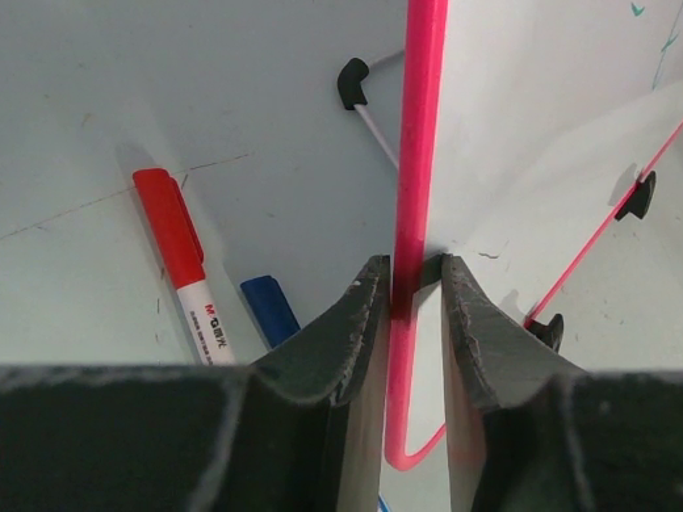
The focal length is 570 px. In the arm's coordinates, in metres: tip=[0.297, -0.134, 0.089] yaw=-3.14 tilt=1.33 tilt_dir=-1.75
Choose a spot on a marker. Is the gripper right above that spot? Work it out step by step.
Marker: pixel (158, 189)
Where the gripper would land: (280, 320)
Error right in the image ~ -0.053 m
Error up in the image ~ 0.037 m
Image right, in the arm's axes = (cos(yaw), sin(yaw)) = (cos(-3.14), sin(-3.14)) = (-1.000, -0.002)
Image up, in the arm's axes = (-sin(yaw), cos(yaw)) = (0.002, -1.000)
Move = error right * image right + error up * image up = -0.053 * (-1.000, -0.002) + 0.037 * (0.002, -1.000) = (0.053, -0.037) m
New position = tip + move = (0.297, -0.134) + (0.053, -0.037) = (0.350, -0.171) m
Length of the move = sqrt(0.053**2 + (-0.037)**2) = 0.065 m
Lined up (within 0.02 m)? 0.065 >= 0.02, so no
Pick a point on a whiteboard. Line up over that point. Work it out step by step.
Whiteboard: pixel (568, 25)
Where the gripper would land: (280, 320)
Error right in the image ~ 0.019 m
Error up in the image ~ 0.062 m
Image right, in the arm's axes = (cos(yaw), sin(yaw)) = (cos(-3.14), sin(-3.14)) = (-1.000, -0.002)
Image up, in the arm's axes = (-sin(yaw), cos(yaw)) = (0.002, -1.000)
Move = error right * image right + error up * image up = 0.019 * (-1.000, -0.002) + 0.062 * (0.002, -1.000) = (-0.019, -0.062) m
New position = tip + move = (0.297, -0.134) + (-0.019, -0.062) = (0.278, -0.196) m
Length of the move = sqrt((-0.019)**2 + (-0.062)**2) = 0.065 m
Already lined up (within 0.02 m)? 0.065 >= 0.02, so no
